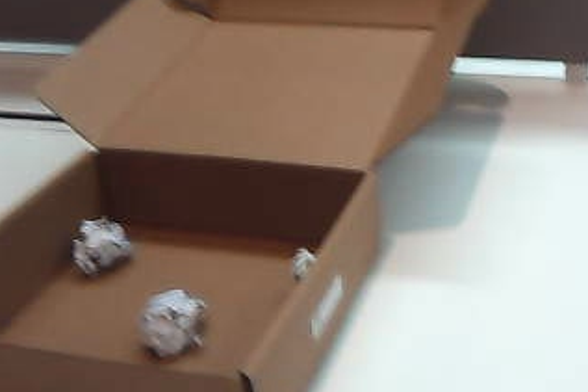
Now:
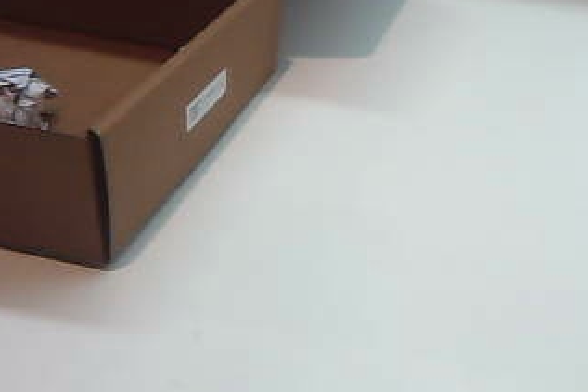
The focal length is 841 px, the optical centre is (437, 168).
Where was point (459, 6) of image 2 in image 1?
[535, 157]
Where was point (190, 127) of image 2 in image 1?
[316, 335]
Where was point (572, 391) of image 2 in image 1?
out of view
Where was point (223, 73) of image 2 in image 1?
[338, 277]
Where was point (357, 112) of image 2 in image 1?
[453, 287]
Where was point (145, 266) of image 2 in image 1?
out of view
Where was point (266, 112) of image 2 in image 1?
[375, 297]
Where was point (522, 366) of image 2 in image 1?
out of view
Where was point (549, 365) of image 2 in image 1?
out of view
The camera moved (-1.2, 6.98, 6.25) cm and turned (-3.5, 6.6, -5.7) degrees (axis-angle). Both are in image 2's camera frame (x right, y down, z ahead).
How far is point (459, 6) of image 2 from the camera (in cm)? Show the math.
Match in image 1: (535, 157)
Lens distortion: small
With the camera's turn undone = (535, 157) rotated by (3.5, -6.6, 5.7) degrees = (441, 111)
Shift in y = 111 - 6 = 105 px
Pixels from centre = 111 - 168 = -57 px
Depth = (focal length * move down - pixels from centre * move ahead) / shift = (841 * 6.98 - (-57) * 6.25) / 105 = (5870.18 - (-356.25)) / 105 = 6226.43 / 105 = 59.3 cm
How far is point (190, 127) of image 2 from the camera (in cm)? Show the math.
Match in image 1: (316, 335)
Lens distortion: small
With the camera's turn undone = (316, 335) rotated by (3.5, -6.6, 5.7) degrees = (203, 268)
Shift in y = 268 - 127 = 141 px
Pixels from centre = 268 - 168 = 100 px
Depth = (focal length * move down - pixels from centre * move ahead) / shift = (841 * 6.98 - 100 * 6.25) / 141 = (5870.18 - 625) / 141 = 5245.18 / 141 = 37.2 cm
